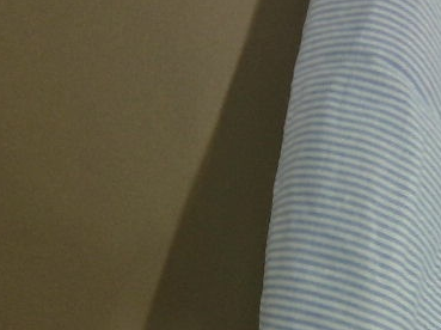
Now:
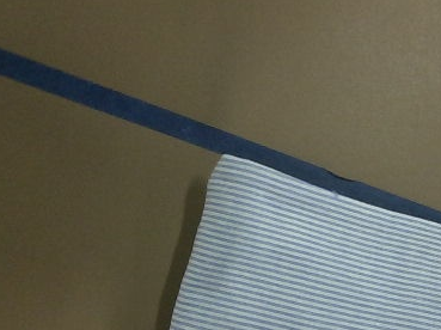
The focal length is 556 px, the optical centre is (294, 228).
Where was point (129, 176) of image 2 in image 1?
out of view
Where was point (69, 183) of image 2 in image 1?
out of view
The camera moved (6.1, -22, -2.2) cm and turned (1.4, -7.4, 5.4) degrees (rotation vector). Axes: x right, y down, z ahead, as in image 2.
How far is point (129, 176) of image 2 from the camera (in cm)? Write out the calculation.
Match in image 1: out of view, so can't triangulate
Depth by eye ≈ 22.3 cm
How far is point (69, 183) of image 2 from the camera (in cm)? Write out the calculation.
Match in image 1: out of view, so can't triangulate
Depth by eye ≈ 21.7 cm
